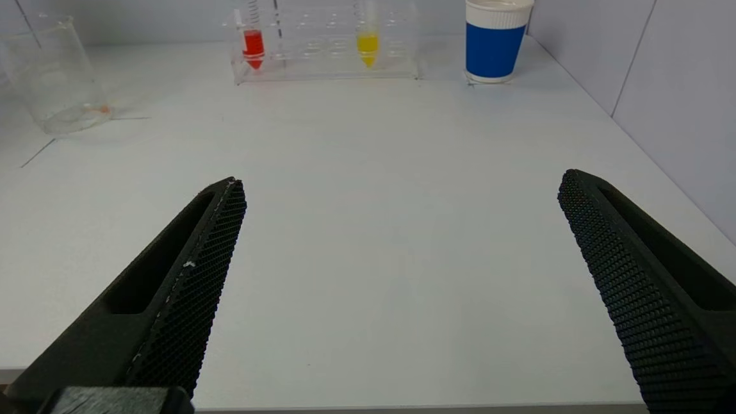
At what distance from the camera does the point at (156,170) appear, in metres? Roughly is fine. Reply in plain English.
From the lens, the point at (156,170) is about 0.39 m away.
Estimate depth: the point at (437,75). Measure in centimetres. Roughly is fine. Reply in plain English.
The camera sees the point at (437,75) at a depth of 54 cm.
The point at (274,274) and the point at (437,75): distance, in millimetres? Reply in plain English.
The segment joining the point at (274,274) and the point at (437,75) has a length of 368 mm.
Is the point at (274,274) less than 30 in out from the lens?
Yes.
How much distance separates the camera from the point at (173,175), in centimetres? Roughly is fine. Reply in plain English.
Looking through the camera, the point at (173,175) is about 38 cm away.
